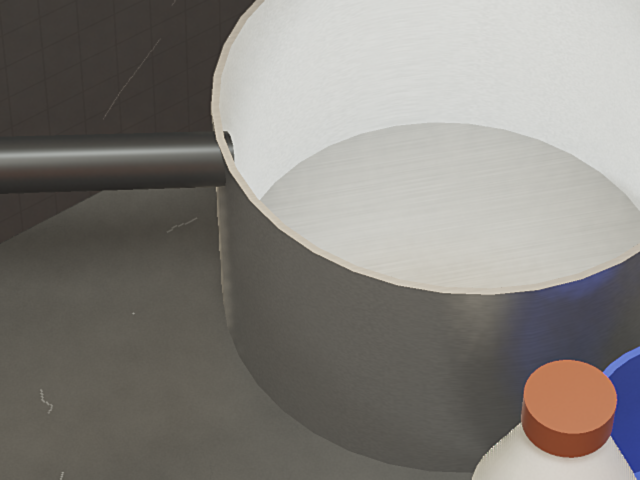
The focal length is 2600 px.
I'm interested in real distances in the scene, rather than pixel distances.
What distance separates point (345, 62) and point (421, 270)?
9.6 centimetres

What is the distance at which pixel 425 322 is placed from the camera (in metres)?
0.972

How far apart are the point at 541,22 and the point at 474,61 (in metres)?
0.041

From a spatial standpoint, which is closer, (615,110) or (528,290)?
(528,290)

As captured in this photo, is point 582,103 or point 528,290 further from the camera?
point 582,103

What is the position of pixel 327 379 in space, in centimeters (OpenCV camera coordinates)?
(0.3, 5.5, 102.3)

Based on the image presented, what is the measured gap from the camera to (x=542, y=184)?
114.3cm

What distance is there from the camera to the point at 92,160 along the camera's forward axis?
98.8 centimetres

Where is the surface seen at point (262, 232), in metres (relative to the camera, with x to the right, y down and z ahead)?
(-0.022, -0.003, 0.990)

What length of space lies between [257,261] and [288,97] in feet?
0.414

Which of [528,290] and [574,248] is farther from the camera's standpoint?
[574,248]

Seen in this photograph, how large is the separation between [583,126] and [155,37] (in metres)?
0.430

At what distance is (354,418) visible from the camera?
103.2 cm

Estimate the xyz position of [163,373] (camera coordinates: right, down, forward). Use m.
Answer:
(-0.065, 0.055, 1.075)

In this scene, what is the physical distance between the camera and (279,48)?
108.6 cm

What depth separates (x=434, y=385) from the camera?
1000 mm

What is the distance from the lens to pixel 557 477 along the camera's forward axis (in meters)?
0.848

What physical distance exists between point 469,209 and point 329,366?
0.480 ft

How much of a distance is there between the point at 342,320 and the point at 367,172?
169 millimetres

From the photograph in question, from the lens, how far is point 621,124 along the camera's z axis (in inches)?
44.02

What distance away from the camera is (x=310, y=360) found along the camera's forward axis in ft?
3.349
